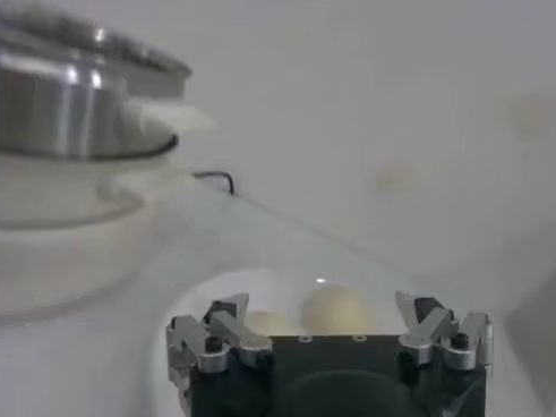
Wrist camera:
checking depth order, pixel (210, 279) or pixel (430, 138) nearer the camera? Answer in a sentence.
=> Depth-wise, of pixel (210, 279) and pixel (430, 138), the nearer is pixel (210, 279).
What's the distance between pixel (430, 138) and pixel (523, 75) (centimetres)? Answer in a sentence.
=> Pixel (430, 138) and pixel (523, 75) sit about 15.7cm from each other.
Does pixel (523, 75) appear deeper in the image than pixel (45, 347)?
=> yes
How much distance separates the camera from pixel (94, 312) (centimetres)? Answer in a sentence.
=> Along the camera's viewing axis, pixel (94, 312) is 34.1cm out.
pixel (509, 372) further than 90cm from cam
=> no
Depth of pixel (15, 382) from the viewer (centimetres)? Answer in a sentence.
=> Along the camera's viewing axis, pixel (15, 382) is 26.5cm out.
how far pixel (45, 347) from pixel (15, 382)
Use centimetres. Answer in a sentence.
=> The segment joining pixel (45, 347) and pixel (15, 382) has a length of 3.2cm.
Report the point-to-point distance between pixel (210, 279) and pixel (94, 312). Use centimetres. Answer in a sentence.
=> Pixel (210, 279) and pixel (94, 312) sit about 11.9cm from each other.
